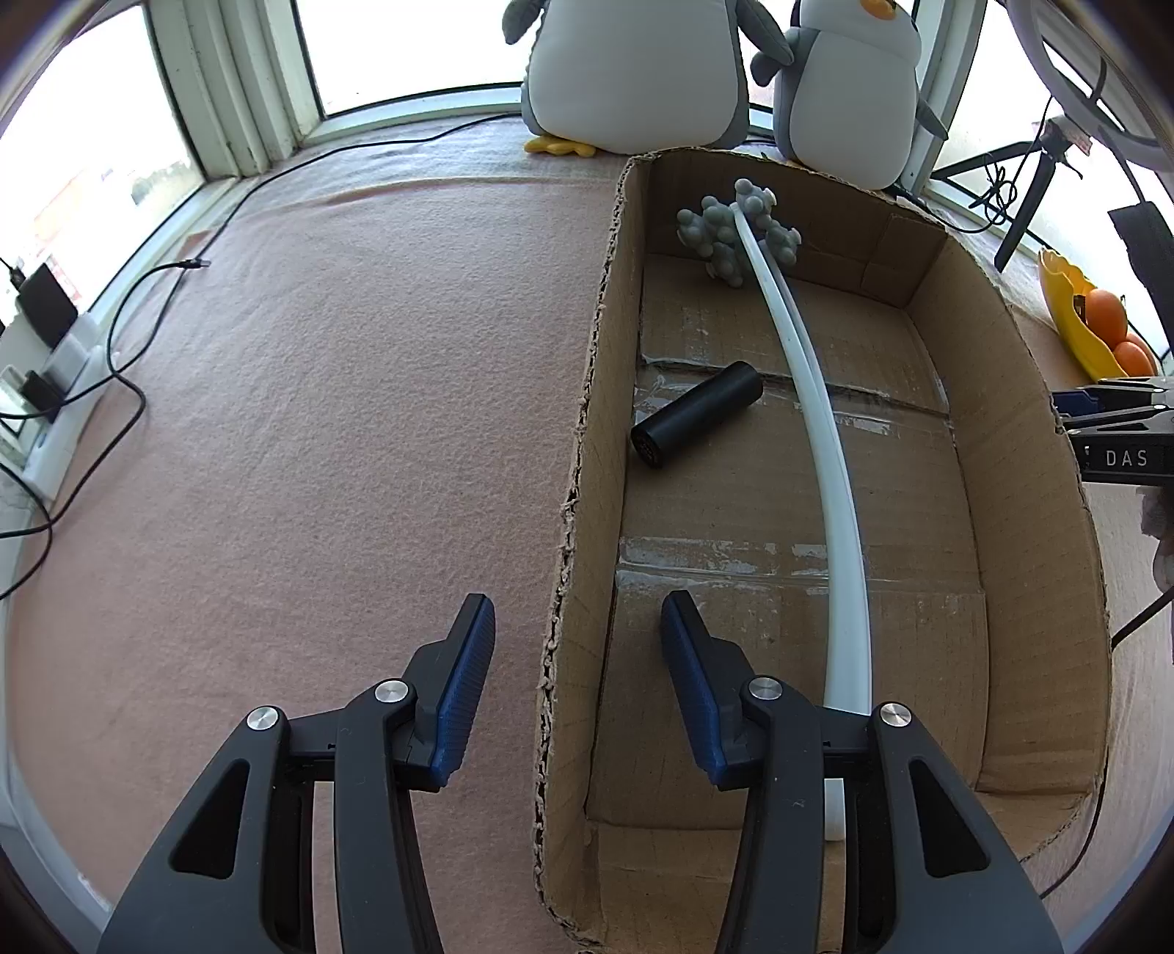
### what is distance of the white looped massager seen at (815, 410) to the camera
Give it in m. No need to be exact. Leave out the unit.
0.12

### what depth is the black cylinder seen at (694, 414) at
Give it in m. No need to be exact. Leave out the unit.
0.14

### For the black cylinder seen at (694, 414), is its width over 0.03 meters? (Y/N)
N.

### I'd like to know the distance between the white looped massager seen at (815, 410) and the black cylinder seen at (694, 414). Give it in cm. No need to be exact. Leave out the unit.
4

